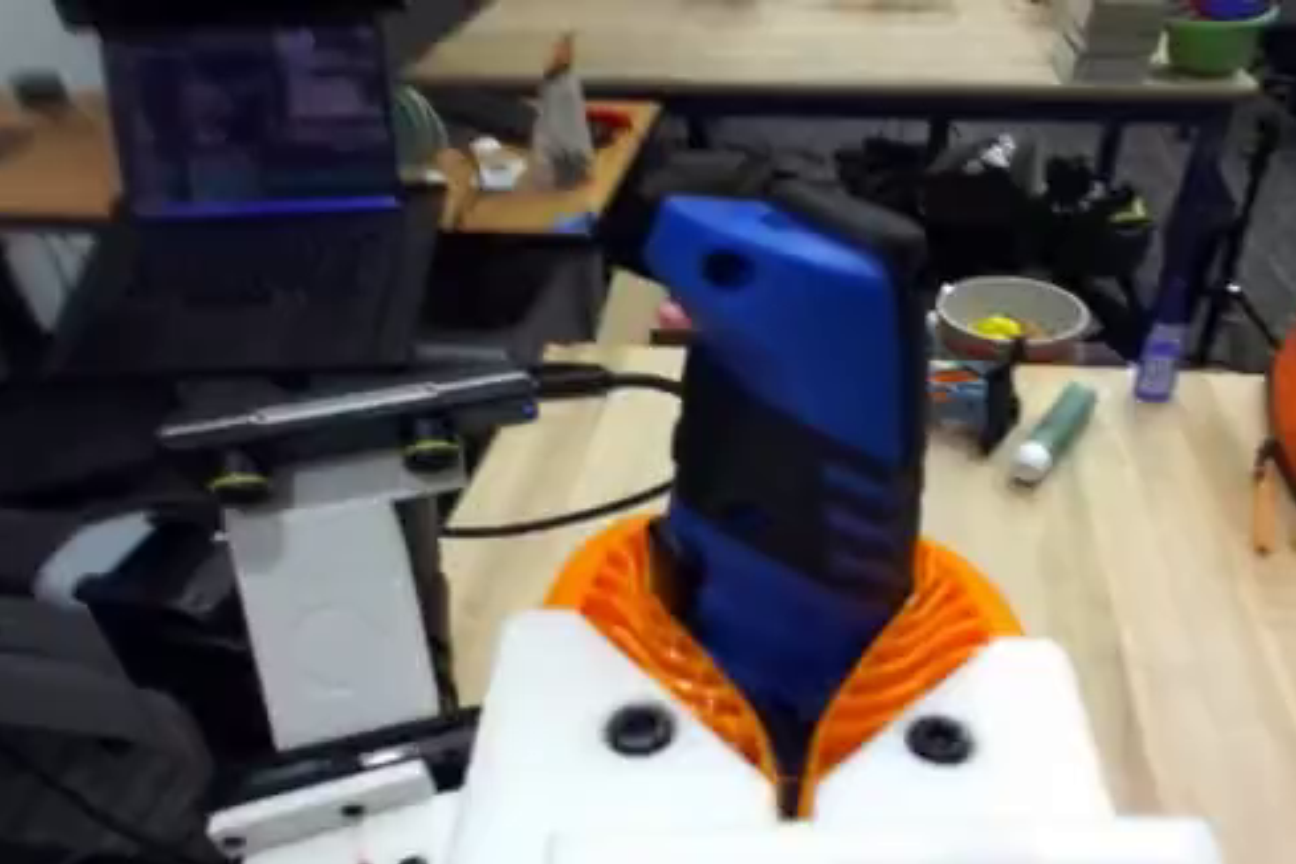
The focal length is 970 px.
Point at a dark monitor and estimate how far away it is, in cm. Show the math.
Location: (245, 104)
Endpoints: (116, 127), (389, 110)
Size in the image = sqrt((389 - 116)^2 + (127 - 110)^2) = 274 px
Real size: about 30.1 cm
Depth = focal length * real size / size in the image = 970 * 30.1 / 274 = 106.6 cm
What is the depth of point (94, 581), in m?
0.413
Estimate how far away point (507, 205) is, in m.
1.507
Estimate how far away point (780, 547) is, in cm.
15.8
